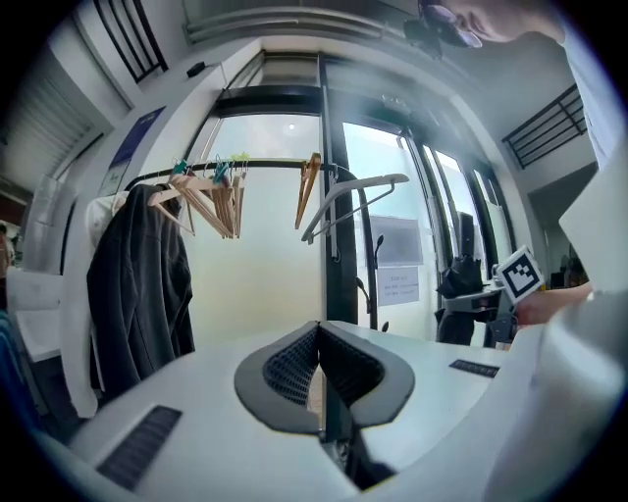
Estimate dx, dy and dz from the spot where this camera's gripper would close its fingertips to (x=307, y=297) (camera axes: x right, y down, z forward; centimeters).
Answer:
(-4.2, 17.0, 57.1)

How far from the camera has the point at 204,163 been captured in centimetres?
38.8

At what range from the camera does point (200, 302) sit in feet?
2.013

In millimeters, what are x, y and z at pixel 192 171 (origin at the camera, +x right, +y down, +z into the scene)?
(-410, -268, 379)

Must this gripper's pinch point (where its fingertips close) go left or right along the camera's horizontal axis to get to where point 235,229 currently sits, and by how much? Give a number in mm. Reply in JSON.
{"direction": "left", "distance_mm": 319}

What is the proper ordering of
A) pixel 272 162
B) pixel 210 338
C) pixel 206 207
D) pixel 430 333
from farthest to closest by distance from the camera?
pixel 430 333, pixel 210 338, pixel 272 162, pixel 206 207

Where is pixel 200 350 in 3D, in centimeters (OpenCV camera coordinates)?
(-58.9, 51.9, 56.4)

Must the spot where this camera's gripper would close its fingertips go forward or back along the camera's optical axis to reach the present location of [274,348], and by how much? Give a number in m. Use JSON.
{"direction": "back", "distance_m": 0.042}

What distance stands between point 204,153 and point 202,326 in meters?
1.104

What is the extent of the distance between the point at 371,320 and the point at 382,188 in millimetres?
782

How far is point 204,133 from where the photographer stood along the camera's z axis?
73.6 centimetres

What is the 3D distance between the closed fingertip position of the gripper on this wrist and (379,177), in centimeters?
32.1

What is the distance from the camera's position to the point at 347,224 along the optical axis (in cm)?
73.6

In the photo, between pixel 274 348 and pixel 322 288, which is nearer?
pixel 274 348

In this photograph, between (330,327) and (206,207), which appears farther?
(206,207)

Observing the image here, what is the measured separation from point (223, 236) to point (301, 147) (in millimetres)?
758

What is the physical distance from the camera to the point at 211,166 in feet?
1.290

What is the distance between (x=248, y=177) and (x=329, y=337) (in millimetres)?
907

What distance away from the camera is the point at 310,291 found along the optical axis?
0.688 m

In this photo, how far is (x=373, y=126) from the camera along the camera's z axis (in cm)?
93.6

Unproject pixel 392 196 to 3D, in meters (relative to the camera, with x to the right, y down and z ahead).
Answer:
(0.484, -0.340, 0.838)

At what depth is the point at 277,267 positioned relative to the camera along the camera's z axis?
2.265 feet

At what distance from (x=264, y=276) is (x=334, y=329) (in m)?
0.638

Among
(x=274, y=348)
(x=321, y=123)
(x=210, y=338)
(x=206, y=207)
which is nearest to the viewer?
(x=274, y=348)

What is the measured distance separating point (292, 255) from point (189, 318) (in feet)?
1.852

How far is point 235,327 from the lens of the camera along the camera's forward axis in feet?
2.022

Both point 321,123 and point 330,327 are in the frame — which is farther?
point 321,123
